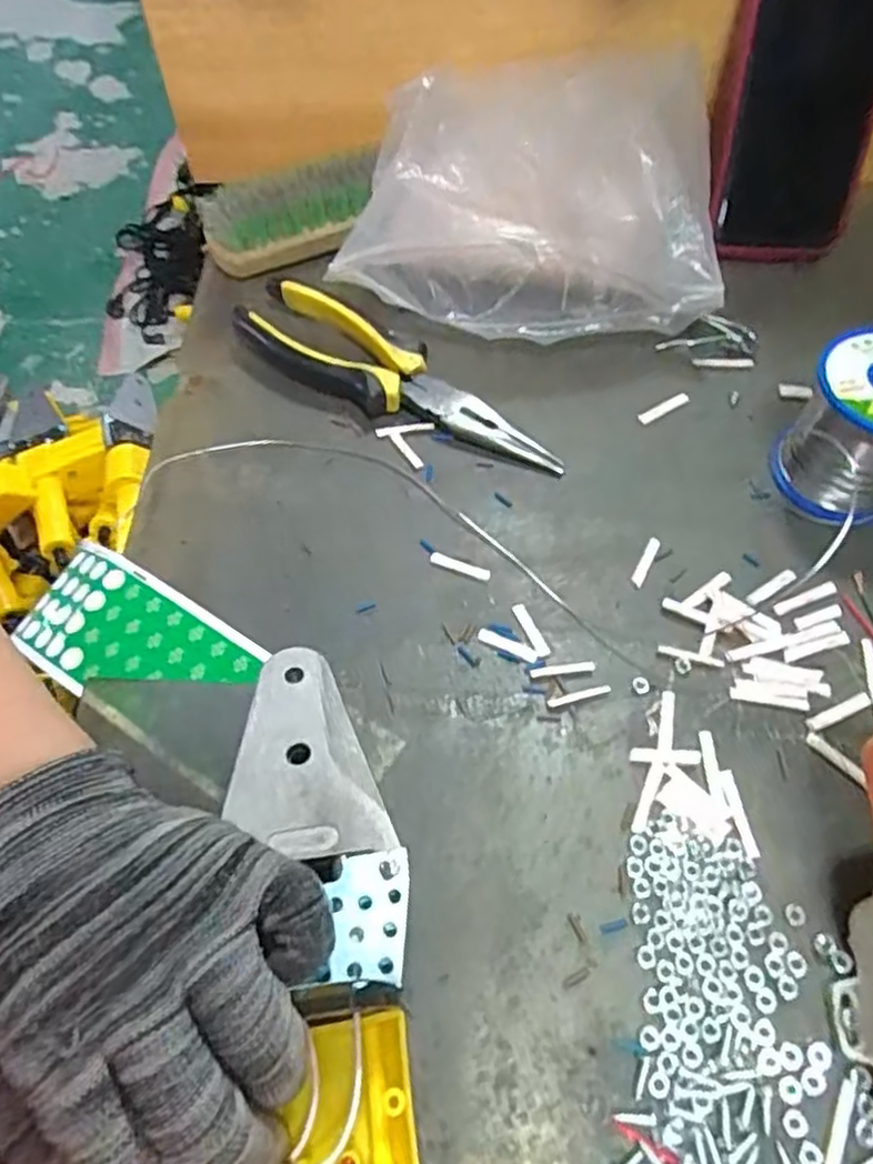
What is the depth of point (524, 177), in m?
0.39
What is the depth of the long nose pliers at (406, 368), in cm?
40.7
